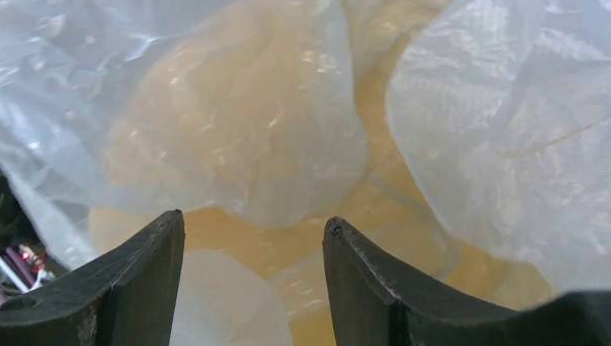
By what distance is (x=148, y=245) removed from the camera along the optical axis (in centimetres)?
10.7

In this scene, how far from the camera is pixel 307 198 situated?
0.287 meters

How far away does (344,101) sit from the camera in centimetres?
25.0

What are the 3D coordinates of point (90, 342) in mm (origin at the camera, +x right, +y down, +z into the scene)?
(-34, 27, 66)

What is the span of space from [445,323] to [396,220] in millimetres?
290

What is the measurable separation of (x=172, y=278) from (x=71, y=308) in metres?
0.066

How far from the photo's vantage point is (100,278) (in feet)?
0.281

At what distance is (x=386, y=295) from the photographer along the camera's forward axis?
82 millimetres

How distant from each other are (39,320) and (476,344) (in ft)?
0.180

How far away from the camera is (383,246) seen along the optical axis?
0.333 metres

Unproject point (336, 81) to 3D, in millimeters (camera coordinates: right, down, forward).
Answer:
(16, -50, 243)

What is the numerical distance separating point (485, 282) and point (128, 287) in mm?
296

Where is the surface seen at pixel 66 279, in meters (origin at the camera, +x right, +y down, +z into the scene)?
(-0.049, 0.022, 0.086)

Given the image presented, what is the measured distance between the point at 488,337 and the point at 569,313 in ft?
0.035

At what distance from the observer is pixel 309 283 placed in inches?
10.86

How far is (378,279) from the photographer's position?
0.090 m

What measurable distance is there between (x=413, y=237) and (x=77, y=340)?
0.299 meters

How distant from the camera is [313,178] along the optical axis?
278 mm
